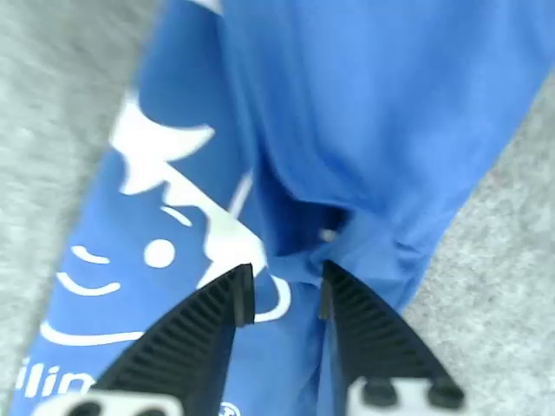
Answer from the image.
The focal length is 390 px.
What's the depth of point (226,310) in this frame?
~108 mm.
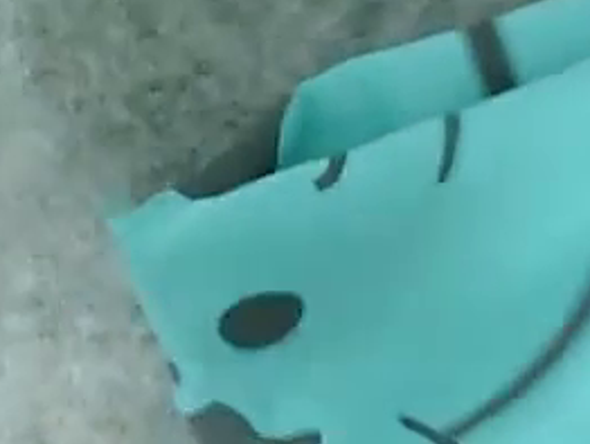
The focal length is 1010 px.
What's the depth of point (73,136) in this frame?
~147 mm.
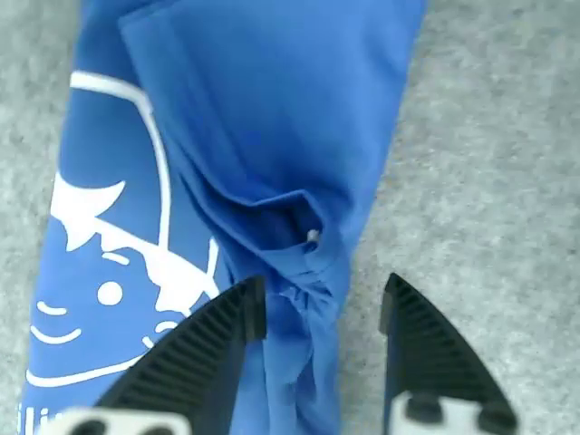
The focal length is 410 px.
What's the depth of the blue shirt at (273,136) in this frame?
~142 mm.
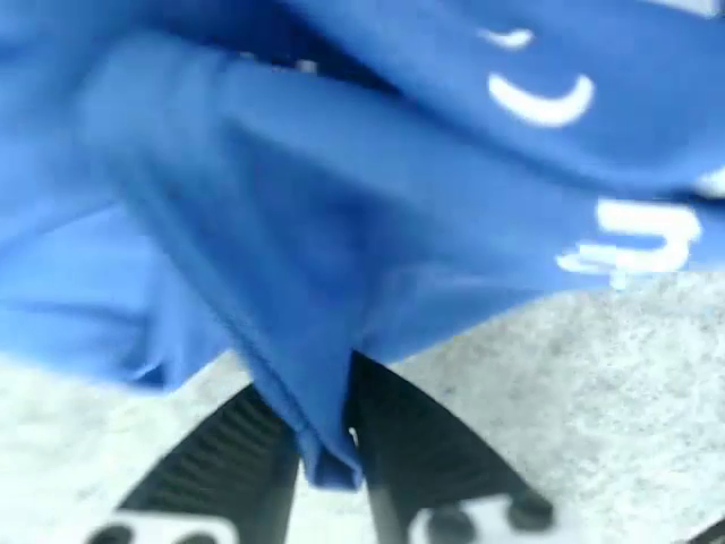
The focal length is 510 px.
What's the depth of the blue shirt at (341,227) in this frame?
~131 mm.
